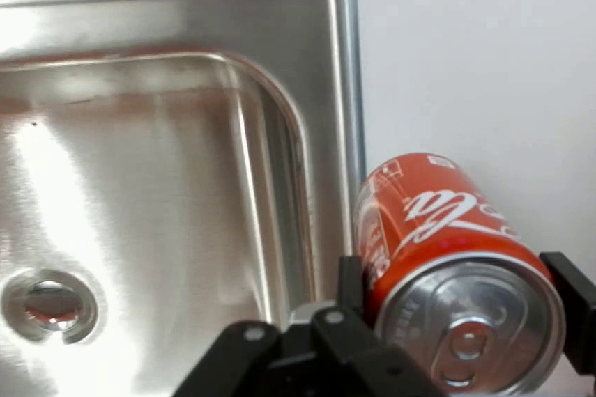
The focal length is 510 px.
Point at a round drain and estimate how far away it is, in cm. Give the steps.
Location: (48, 298)
Opposite edges: (2, 303), (95, 308)
Size in pixels = √((95 - 2)² + (308 - 303)²) = 93 px
Actual size ≈ 6.6 cm
Depth = focal length × actual size / size in pixels = 510 × 6.6 / 93 = 36.2 cm
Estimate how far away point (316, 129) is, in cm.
27.0
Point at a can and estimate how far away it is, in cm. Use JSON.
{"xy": [463, 301], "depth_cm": 13.8}
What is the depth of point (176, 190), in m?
0.36
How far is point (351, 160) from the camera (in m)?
0.27
